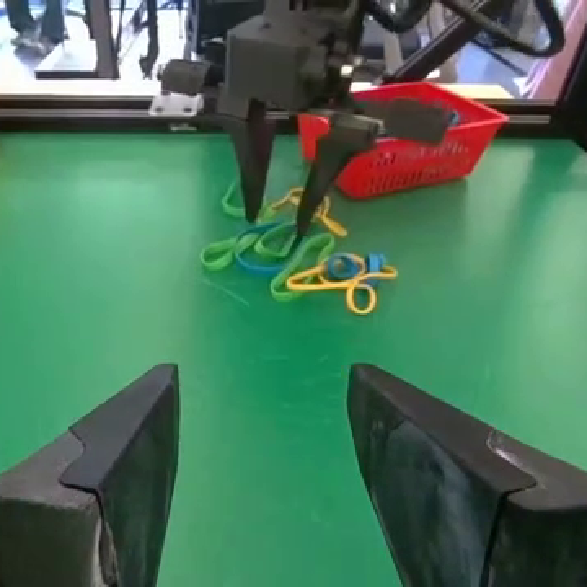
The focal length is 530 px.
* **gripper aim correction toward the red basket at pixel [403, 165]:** 14.3 centimetres to the right; 1.1 centimetres up
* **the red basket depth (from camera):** 43.3 centimetres
